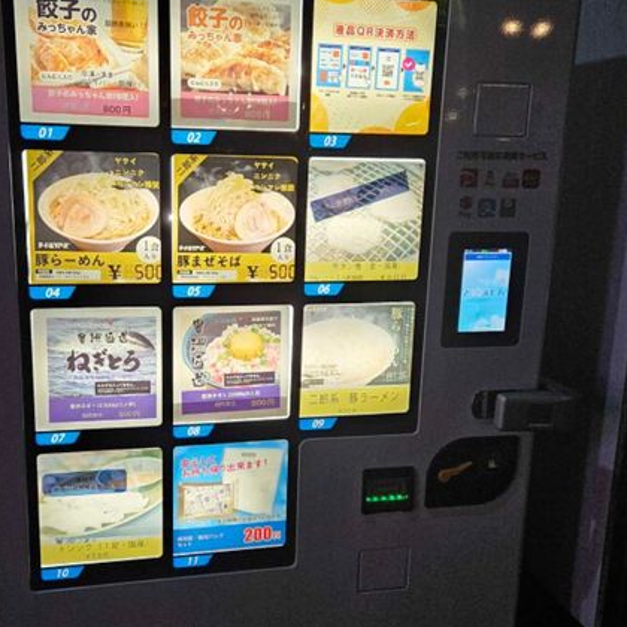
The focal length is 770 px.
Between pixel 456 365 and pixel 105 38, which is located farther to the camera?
pixel 456 365

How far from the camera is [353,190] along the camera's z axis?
134cm

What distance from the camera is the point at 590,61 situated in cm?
166

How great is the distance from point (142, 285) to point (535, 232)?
0.72 meters

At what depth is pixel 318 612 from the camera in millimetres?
1482

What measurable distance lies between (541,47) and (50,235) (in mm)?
896

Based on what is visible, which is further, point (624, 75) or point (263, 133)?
point (624, 75)

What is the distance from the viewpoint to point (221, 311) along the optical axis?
132 centimetres

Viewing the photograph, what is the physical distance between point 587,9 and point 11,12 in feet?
3.93

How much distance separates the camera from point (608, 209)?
5.12ft

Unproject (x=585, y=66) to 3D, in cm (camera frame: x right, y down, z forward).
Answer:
(58, -52, 168)

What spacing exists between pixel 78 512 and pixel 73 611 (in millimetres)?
181

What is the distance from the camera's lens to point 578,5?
1.37 meters

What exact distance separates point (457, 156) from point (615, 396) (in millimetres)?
558

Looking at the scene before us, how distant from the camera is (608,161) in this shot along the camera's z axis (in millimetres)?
1566

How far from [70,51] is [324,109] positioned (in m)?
0.41

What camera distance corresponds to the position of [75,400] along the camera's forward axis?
1.29 metres

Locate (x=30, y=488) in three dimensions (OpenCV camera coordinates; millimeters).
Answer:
(-488, 303, 1302)

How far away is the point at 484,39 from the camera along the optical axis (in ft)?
4.39

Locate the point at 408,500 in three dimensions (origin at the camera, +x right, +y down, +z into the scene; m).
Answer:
(0.18, 0.36, 1.47)
